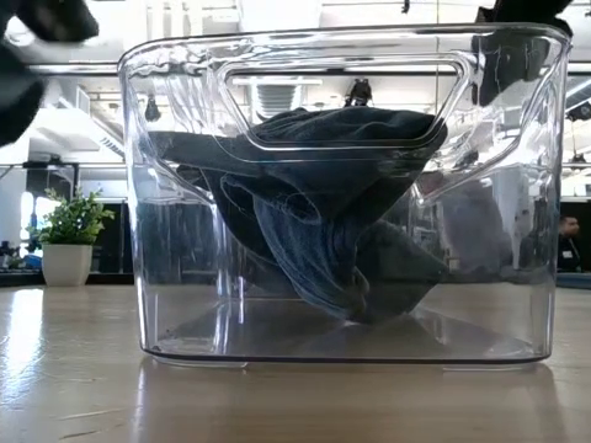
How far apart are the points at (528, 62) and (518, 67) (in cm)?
0.7
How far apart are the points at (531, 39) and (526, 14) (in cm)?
6.6
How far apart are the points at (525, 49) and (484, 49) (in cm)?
6.8
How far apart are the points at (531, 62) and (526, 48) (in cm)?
1.1
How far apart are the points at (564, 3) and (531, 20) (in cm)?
1.8
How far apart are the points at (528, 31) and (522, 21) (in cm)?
0.6
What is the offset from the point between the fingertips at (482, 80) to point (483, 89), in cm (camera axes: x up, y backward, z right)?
0.1, -1.9, 1.1
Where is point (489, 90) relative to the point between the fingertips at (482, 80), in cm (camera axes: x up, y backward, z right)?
0.0, -1.8, 1.4
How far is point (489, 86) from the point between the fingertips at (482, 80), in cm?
2.4
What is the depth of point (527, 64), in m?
0.252
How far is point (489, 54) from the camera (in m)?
0.212
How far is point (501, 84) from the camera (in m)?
0.250
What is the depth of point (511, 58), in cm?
25.6
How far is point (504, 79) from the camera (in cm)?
25.1
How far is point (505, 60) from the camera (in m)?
0.256
